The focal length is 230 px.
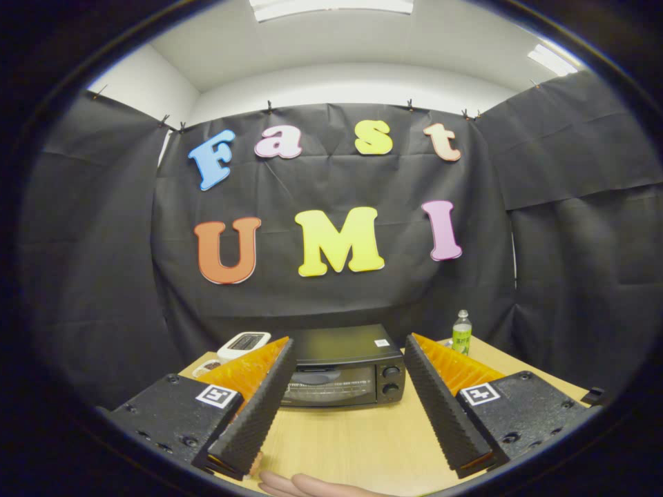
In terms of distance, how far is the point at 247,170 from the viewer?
0.98m

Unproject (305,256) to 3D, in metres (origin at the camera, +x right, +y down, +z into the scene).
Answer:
(-0.106, 0.037, 0.918)

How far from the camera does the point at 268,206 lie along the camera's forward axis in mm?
959

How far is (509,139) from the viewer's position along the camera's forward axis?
2.656 ft

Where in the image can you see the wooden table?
[351,442]

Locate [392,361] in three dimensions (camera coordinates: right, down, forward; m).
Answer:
(0.120, 0.263, 0.394)

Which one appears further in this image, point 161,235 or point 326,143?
point 326,143

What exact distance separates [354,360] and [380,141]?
1.12 metres

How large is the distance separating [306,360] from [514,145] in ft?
4.67

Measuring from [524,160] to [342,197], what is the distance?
0.99 metres

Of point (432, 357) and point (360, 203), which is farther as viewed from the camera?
point (360, 203)

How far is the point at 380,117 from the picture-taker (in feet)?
3.53

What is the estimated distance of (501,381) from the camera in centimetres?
5.6

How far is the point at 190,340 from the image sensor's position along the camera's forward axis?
810 mm

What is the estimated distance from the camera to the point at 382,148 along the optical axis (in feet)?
3.39

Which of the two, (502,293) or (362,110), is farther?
(362,110)

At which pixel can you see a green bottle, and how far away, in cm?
(461, 332), 53.5 cm

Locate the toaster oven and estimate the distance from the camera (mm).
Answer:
(344, 366), 395 mm

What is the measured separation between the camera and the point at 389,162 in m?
1.02

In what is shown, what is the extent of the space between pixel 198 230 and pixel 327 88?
1240 mm
